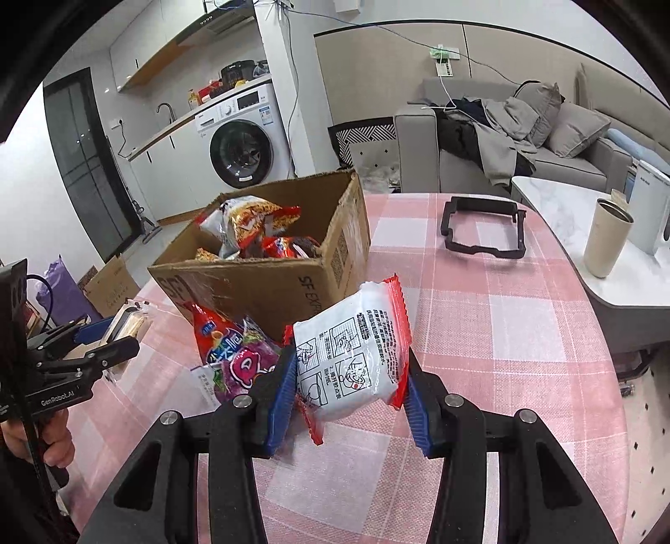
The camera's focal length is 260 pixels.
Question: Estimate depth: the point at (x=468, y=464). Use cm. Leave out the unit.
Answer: 4.8

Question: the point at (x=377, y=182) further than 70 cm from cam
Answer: Yes

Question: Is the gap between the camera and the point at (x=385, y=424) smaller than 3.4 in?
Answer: No

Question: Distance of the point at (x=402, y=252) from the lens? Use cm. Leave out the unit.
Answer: 29.8

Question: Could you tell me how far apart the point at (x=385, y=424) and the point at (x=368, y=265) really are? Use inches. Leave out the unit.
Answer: 7.0

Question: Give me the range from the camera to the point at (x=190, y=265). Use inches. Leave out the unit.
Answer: 6.9

